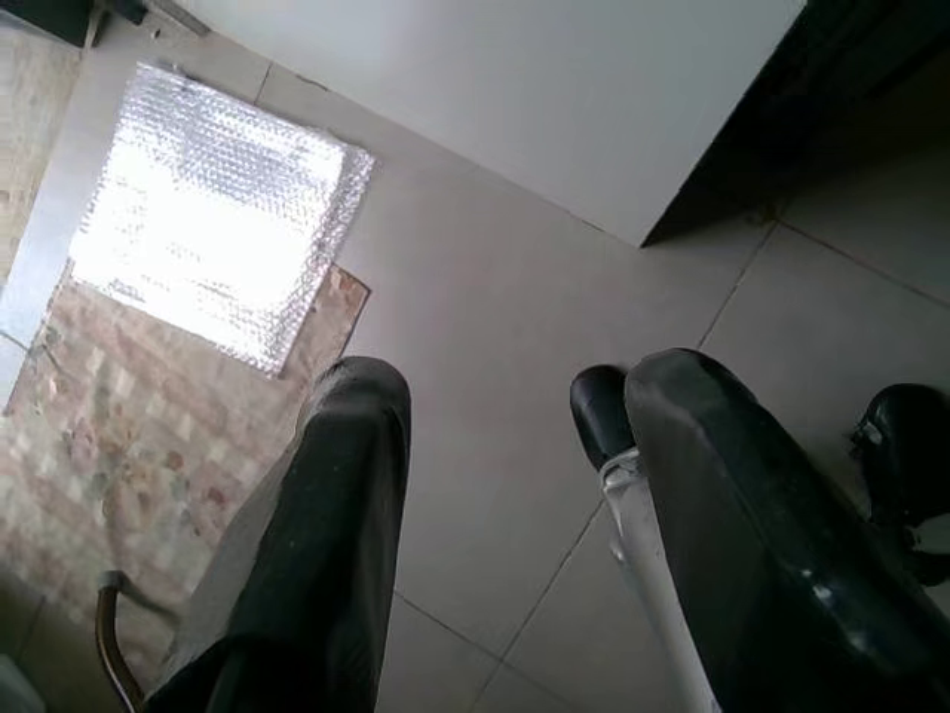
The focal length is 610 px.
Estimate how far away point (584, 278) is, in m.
0.666
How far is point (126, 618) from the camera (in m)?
0.843
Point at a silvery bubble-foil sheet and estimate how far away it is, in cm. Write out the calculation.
Pixel: (215, 222)
Opposite edges: (168, 321), (258, 111)
Size in pixels = √((258 − 168)² + (321 − 111)²) = 228 px
Actual size ≈ 28.6 cm
Depth = focal length × actual size ÷ size in pixels = 610 × 28.6 ÷ 228 = 76.5 cm
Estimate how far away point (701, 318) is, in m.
0.647
